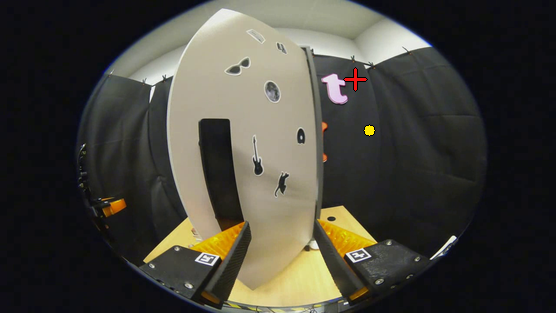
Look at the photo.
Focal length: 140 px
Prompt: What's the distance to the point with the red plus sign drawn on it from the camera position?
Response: About 70.3 cm from the camera.

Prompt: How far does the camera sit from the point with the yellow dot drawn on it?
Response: Somewhere near 74.2 cm.

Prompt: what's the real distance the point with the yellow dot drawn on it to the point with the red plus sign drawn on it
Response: Roughly 41.4 cm in a straight line.

